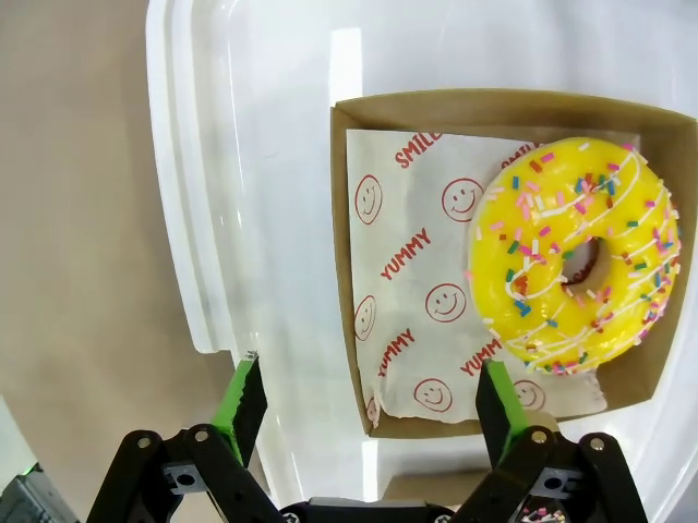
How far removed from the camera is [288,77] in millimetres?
140

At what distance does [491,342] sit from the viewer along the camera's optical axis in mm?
174

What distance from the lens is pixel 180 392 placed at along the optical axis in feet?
0.689

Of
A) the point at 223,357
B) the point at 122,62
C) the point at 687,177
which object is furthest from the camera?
the point at 223,357

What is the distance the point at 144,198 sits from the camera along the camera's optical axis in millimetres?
172

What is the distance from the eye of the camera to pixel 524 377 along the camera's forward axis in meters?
0.170

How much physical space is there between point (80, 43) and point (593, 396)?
307 millimetres

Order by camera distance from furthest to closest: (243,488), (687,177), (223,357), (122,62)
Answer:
1. (223,357)
2. (122,62)
3. (687,177)
4. (243,488)

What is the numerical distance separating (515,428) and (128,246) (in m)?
0.187

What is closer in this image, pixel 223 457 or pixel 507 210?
pixel 223 457

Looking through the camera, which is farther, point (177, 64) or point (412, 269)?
point (412, 269)

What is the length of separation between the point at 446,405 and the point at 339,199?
101 millimetres

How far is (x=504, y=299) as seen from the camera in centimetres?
13.5

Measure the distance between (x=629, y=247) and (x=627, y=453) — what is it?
0.550ft

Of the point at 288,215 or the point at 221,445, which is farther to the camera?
the point at 288,215

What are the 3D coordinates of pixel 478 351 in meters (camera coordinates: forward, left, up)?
(0.175, -0.059, -0.037)

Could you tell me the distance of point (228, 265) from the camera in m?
0.159

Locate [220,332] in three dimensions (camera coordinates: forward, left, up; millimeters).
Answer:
(163, 55, -27)

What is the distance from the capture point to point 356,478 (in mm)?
212

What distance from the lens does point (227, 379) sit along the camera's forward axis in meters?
0.202

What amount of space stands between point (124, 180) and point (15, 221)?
100mm

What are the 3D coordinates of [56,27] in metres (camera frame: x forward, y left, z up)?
(0.143, 0.159, 0.132)

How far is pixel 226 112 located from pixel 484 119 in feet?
0.323
